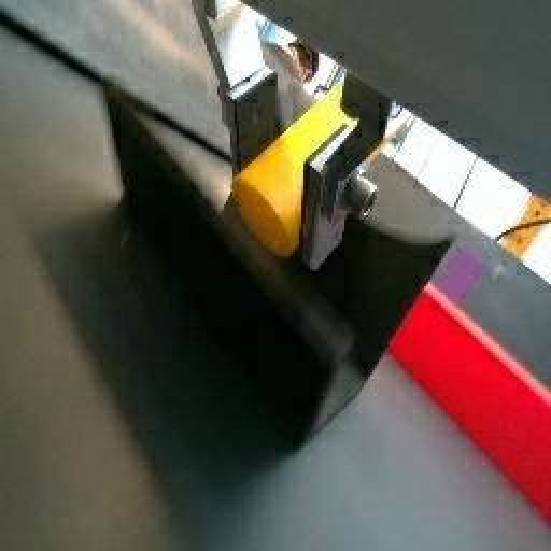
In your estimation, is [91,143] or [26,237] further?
[91,143]

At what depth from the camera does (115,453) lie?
0.071m

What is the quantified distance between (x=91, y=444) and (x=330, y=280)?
5.34 inches

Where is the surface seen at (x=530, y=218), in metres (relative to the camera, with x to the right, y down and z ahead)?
(0.441, -0.072, 0.562)

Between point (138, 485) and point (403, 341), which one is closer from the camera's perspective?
point (138, 485)

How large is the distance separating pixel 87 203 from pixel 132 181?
2.0 centimetres

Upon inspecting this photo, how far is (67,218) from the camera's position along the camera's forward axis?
121mm

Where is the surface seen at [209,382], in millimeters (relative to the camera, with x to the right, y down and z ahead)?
(-19, 25, 107)

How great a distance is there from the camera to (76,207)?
0.425 ft

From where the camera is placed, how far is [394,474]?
139mm

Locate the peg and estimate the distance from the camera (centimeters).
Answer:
(278, 184), 12.9 centimeters

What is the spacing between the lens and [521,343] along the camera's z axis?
487 millimetres

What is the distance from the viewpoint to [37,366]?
0.073m

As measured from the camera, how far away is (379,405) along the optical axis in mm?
182

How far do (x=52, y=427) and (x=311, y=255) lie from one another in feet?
0.295

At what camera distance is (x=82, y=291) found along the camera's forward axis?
0.325 feet

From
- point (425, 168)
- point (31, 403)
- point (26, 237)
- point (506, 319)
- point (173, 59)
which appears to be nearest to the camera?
point (31, 403)

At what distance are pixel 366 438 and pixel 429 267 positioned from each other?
67 mm
